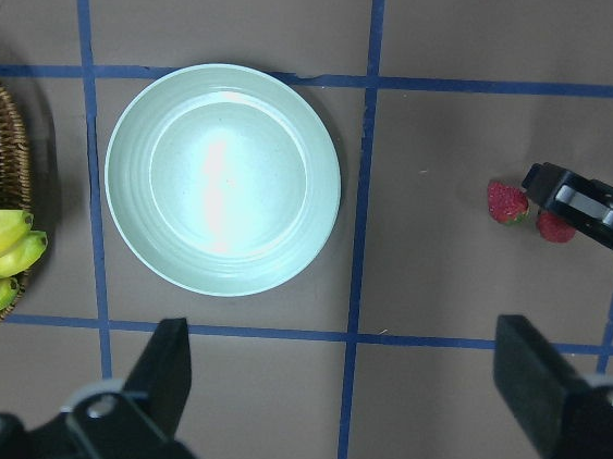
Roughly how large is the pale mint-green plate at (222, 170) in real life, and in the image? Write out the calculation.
Physical span ~ 19.2 cm
Edge pixels: (106, 180), (339, 180)
Span in the image = 339 - 106 = 233 px
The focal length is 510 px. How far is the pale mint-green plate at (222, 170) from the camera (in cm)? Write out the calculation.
Distance = focal length * physical span / span in the image = 510 * 19.2 / 233 = 42.0 cm
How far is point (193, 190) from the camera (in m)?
0.44
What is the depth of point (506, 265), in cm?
45.8
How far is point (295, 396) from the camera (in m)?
0.50
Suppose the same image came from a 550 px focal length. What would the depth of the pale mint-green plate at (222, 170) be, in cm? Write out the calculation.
Distance = focal length * physical span / span in the image = 550 * 19.2 / 233 = 45.3 cm
